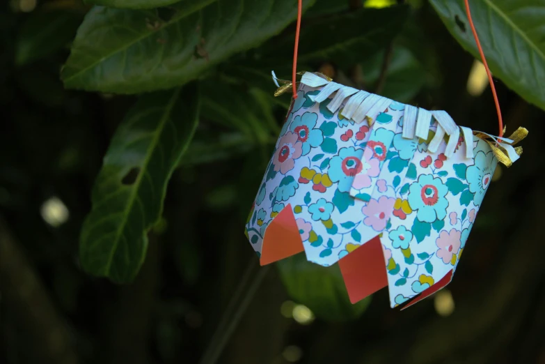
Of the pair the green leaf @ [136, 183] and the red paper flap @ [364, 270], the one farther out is the green leaf.
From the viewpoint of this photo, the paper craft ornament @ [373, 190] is 13.0 inches away.
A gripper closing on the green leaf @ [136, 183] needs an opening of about 1.5 inches.
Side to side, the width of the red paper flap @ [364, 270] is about 0.9 inches.
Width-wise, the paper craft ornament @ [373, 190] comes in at 3.7 inches.
